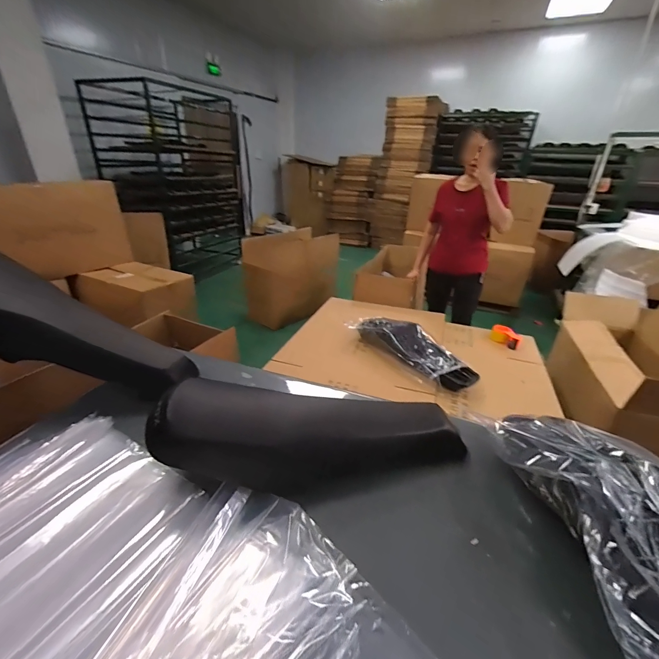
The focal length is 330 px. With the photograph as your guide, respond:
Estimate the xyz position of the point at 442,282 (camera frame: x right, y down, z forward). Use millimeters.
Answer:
(662, -275, 1962)

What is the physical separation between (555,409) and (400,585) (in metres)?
0.92

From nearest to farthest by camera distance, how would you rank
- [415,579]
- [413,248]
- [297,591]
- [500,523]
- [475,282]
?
1. [297,591]
2. [415,579]
3. [500,523]
4. [475,282]
5. [413,248]

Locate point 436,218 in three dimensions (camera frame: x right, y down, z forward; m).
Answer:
(0.574, -0.596, 1.796)

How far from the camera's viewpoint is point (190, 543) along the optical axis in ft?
1.63

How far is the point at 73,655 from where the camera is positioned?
39.7 cm

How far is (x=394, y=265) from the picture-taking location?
2571 mm

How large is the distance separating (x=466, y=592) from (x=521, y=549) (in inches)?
5.69

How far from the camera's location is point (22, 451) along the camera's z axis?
2.173 ft

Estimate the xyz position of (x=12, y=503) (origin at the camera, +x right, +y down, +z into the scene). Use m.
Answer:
(-0.540, 0.297, 0.570)

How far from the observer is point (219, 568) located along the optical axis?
0.47m

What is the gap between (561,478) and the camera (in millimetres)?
514

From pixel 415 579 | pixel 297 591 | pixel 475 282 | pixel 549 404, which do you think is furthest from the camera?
pixel 475 282

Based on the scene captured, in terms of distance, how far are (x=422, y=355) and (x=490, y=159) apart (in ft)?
3.21

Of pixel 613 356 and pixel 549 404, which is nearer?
pixel 549 404

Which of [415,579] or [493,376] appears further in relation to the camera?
[493,376]

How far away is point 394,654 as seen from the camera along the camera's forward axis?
408mm

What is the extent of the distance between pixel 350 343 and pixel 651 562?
1.19 m

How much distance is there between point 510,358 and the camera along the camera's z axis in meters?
1.47

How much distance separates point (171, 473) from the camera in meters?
0.62

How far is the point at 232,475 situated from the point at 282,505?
11.0 cm

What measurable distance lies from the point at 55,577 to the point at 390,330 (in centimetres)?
118.6
